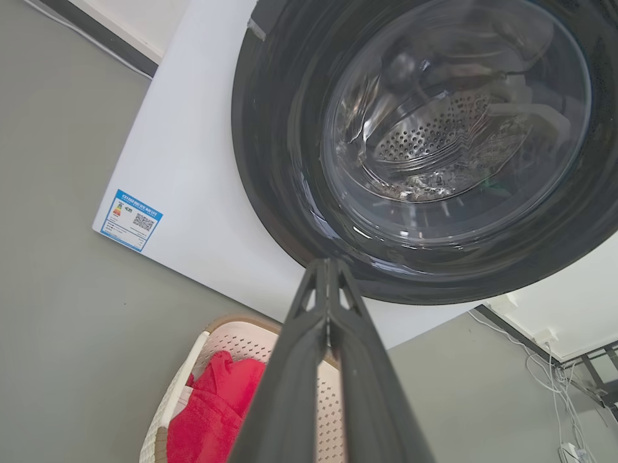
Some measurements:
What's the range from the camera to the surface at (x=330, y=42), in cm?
Its depth is about 27.4 centimetres.
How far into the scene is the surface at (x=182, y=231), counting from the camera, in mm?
Approximately 469 millimetres.
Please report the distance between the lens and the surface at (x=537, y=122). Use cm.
It's 33.2 centimetres away.
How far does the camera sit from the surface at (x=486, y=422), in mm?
880 millimetres, roughly.
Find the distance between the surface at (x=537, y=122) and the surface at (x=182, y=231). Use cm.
They're about 48.6 centimetres apart.
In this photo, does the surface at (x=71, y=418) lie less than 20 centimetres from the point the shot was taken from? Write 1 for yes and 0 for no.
0
